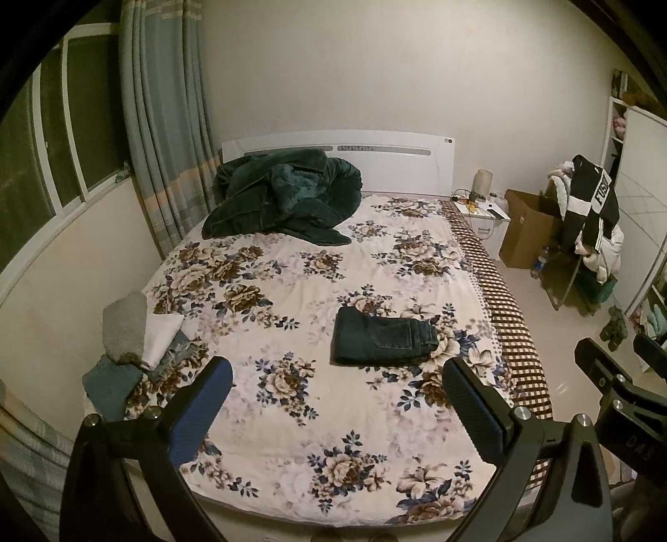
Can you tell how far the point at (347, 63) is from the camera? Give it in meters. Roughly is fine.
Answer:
1.26 meters.
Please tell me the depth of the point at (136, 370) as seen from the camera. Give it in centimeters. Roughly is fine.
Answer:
62 centimeters.
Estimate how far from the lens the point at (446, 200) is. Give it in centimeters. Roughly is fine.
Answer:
169 centimeters.
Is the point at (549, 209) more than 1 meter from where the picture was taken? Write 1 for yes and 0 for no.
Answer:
1
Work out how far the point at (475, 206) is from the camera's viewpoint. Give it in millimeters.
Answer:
1629 millimeters.
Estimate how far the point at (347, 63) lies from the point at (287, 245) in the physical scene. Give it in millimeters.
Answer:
1349 millimeters.
